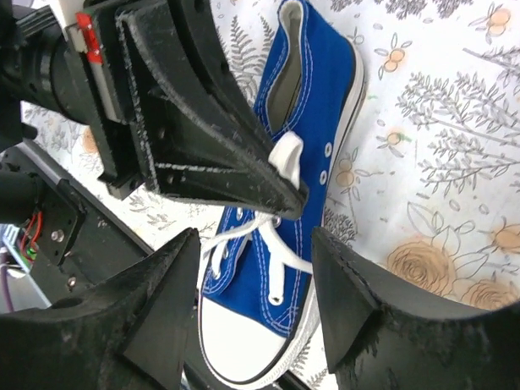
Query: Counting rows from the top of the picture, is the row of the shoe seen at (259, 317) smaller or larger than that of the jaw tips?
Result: larger
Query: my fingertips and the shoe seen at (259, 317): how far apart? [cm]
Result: 10.3 cm
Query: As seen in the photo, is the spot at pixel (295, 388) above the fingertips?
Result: no
